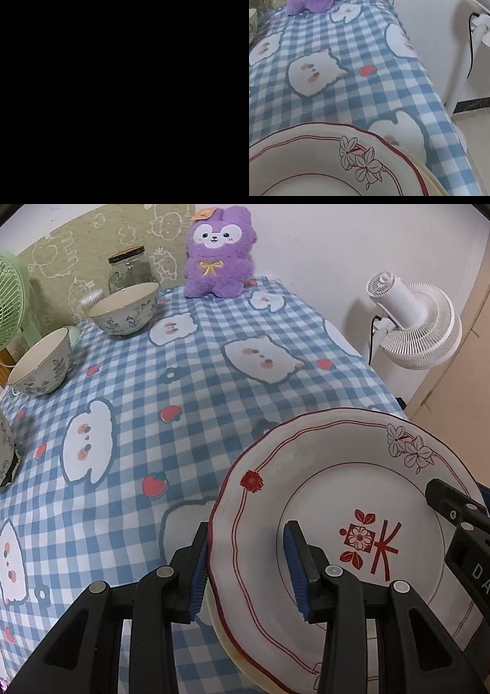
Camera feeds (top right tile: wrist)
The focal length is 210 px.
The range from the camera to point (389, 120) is 22.3cm.
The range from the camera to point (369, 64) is 29.2cm.
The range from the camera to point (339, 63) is 30.5cm.
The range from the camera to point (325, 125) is 15.1cm.
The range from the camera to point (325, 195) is 13.4cm.
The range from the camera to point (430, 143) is 19.9cm.
